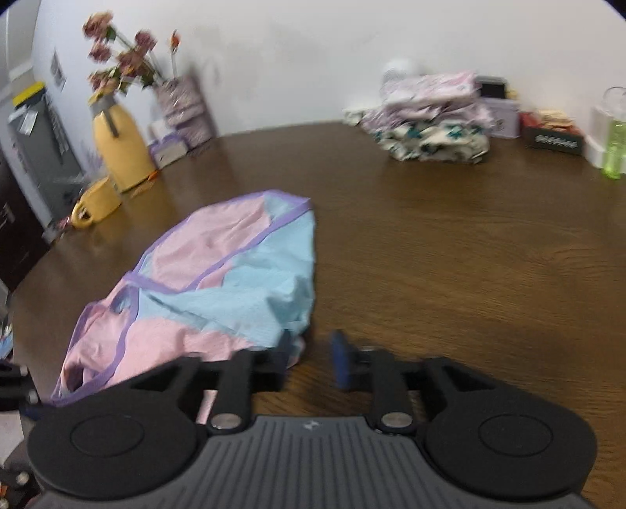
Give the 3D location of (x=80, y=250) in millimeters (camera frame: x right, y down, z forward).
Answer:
(-500, -36, 481)

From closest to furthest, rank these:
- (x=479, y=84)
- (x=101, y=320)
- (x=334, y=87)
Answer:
(x=101, y=320) → (x=479, y=84) → (x=334, y=87)

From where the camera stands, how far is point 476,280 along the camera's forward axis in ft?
0.640

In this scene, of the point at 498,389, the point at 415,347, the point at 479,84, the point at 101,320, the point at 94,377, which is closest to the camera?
the point at 498,389

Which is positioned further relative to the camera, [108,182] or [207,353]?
[108,182]

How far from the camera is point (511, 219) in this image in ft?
0.761

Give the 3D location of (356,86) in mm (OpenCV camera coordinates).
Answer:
(88, -380, 530)

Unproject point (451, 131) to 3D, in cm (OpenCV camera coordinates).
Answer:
(16.3, -16.0, 29.5)

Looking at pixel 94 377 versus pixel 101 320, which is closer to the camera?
pixel 94 377

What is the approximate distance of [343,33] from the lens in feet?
1.486

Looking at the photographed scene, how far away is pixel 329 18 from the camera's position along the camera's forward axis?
17.31 inches

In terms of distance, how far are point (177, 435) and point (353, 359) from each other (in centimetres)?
6.3

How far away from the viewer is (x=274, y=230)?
30.3 centimetres

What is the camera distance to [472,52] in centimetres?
35.4

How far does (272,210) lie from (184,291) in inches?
5.56

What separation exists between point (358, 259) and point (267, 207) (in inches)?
5.97

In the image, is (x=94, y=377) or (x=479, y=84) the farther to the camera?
(x=479, y=84)

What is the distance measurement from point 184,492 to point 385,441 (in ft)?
0.132

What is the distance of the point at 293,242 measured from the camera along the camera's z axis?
28.2 cm

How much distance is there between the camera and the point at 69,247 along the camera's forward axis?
533 mm

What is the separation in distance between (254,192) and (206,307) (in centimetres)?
23.3

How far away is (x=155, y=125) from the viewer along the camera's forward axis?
70.0cm

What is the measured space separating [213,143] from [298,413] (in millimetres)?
801
